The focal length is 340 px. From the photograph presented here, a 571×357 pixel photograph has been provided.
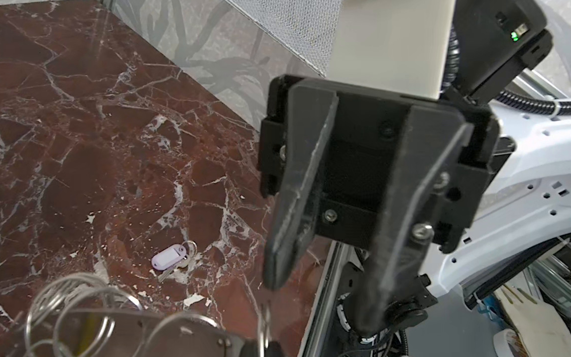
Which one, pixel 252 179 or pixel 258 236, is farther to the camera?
pixel 252 179

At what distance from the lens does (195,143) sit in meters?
0.605

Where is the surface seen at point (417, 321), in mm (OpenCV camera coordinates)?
(162, 166, 442)

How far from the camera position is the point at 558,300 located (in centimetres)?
114.1

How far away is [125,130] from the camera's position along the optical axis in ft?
1.741

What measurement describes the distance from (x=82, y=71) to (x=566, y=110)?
653mm

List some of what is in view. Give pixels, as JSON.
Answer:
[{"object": "keyring", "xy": [169, 257]}]

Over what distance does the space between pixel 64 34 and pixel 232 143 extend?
362mm

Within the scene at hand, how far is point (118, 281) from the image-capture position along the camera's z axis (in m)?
0.379

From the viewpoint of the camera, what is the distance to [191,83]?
72.3 centimetres

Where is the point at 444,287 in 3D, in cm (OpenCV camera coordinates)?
(18.7, 12.1, 42.6)

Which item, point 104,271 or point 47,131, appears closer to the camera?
point 104,271

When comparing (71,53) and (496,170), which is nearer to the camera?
(496,170)

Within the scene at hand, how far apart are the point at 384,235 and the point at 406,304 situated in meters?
0.380

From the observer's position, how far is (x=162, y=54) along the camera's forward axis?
728mm

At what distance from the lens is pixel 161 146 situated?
552 mm

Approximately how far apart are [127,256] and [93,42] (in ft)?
1.437

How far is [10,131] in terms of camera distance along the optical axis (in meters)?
0.417
